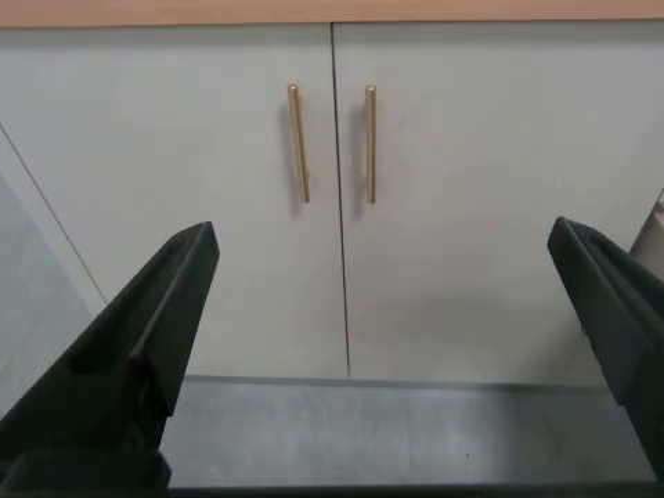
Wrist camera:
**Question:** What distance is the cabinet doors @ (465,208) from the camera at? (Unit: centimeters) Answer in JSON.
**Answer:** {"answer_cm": 57.1}

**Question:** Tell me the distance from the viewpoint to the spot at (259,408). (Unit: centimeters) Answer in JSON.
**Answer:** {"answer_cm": 92.5}

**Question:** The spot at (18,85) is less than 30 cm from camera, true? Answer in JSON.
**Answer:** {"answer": false}

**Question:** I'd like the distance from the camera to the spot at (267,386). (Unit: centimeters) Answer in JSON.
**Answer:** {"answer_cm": 95.9}

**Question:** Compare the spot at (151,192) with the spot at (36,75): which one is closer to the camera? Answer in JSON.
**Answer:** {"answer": "spot at (36,75)"}

